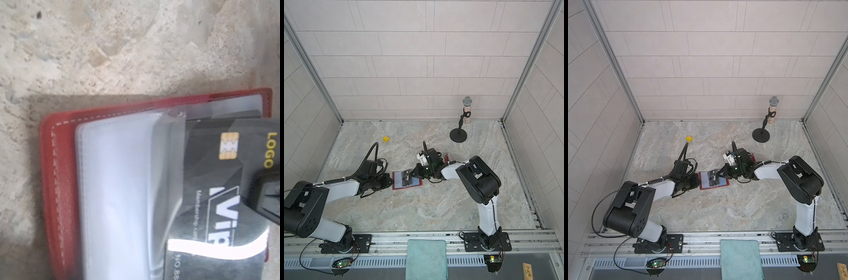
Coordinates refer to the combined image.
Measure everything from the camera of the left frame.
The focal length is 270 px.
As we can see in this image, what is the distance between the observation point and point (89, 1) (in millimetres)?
91

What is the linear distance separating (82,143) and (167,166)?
4.5 centimetres

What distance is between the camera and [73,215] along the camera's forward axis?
3.53 inches

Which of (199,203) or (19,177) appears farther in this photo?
(199,203)

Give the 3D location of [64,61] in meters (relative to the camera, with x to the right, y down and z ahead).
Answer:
(-0.025, -0.024, 0.085)

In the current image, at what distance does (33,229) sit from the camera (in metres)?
0.081

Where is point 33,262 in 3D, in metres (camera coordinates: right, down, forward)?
(-0.035, 0.038, 0.082)

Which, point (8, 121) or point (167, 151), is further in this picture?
point (167, 151)

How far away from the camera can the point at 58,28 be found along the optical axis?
82mm

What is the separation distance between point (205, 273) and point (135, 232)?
0.153ft

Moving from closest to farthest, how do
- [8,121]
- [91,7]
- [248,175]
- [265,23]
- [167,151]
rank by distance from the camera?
1. [8,121]
2. [91,7]
3. [167,151]
4. [248,175]
5. [265,23]

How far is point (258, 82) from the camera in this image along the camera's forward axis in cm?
20.9

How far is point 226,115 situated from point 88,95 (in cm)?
8.3

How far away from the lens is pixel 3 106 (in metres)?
0.070

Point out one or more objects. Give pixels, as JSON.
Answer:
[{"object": "lifted clear sleeve", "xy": [169, 148]}]

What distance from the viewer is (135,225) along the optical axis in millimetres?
112

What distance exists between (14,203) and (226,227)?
102 mm

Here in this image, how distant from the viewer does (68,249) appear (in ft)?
0.292
